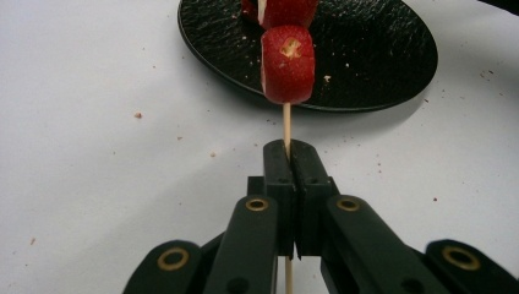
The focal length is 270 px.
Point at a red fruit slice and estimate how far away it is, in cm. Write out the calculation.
Position in the image: (287, 45)
Edge pixels: (287, 26), (287, 102)
Size in pixels = 102 − 26 = 76 px
True size ≈ 2.6 cm
Depth = focal length × true size / size in pixels = 270 × 2.6 / 76 = 9.2 cm
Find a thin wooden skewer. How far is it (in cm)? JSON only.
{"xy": [287, 143], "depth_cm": 10.2}
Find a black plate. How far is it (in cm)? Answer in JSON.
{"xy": [373, 41], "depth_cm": 22.7}
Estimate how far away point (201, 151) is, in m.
0.16
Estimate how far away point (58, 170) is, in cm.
14.3
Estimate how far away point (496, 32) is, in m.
0.28
